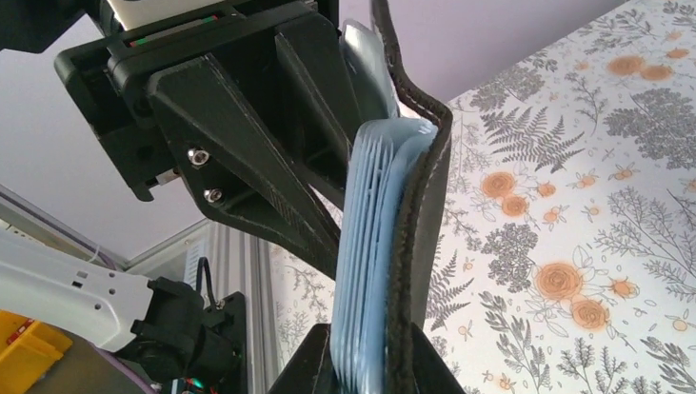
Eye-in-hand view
I'd like the distance from the camera to the surface at column 11, row 368. [cm] Close to 63.9 centimetres.
How far does the surface at column 584, row 147 sit from the surface at column 616, row 336? [cm] Best guess: 22.9 centimetres.
Which one's further back, the surface at column 657, row 101 or the surface at column 428, row 131? The surface at column 657, row 101 sits farther back.
Measure how much further back the surface at column 616, row 336 is relative to the surface at column 385, row 273. [cm] Just about 26.6 centimetres.
Which sits in front relative to the camera, the surface at column 584, row 147 or the surface at column 492, row 122? Looks like the surface at column 584, row 147.
How far off is the surface at column 11, row 368 from the surface at column 492, row 122? [cm] Close to 81.1 centimetres.
